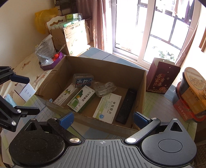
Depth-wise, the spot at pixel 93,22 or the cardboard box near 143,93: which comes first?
cardboard box near 143,93
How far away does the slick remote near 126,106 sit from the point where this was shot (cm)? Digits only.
35.9
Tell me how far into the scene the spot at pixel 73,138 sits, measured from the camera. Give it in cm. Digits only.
6.0
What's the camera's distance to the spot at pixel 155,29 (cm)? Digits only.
168.3
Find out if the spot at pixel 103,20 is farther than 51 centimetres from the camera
yep
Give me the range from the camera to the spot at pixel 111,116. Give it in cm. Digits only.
32.6
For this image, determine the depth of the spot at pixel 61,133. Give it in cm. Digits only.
6.4
